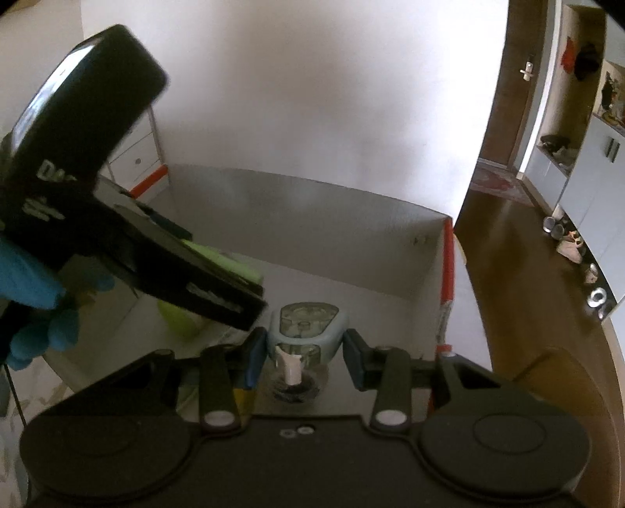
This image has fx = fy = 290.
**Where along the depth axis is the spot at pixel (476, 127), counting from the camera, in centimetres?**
77.0 cm

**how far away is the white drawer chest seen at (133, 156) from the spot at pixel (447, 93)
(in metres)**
1.100 m

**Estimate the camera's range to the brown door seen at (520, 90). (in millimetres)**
1576 mm

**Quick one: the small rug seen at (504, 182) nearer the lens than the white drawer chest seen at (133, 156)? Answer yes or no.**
no

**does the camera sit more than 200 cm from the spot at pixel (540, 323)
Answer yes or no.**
no

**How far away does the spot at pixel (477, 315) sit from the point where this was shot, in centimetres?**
25.9 cm

